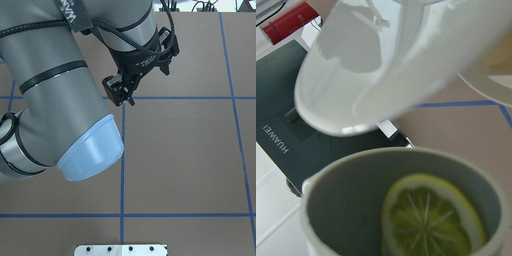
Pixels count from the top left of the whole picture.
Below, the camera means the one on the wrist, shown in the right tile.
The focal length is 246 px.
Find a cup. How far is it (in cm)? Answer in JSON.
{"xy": [337, 214], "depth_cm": 13.9}
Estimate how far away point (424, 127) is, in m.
0.62
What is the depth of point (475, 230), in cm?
12.8
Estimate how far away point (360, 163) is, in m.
0.14
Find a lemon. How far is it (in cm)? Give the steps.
Position in the image: (432, 224)
Endpoints: (381, 214), (477, 214)
Apparent size = 477 - 381 = 96 px
Physical size ~ 5.6 cm
Depth = focal length * physical size / apparent size = 246 * 5.6 / 96 = 14.3 cm
